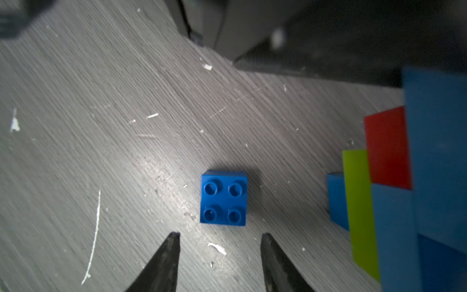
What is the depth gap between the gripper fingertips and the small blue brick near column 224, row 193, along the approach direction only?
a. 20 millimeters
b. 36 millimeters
a
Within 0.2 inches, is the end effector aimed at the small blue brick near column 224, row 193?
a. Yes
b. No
b
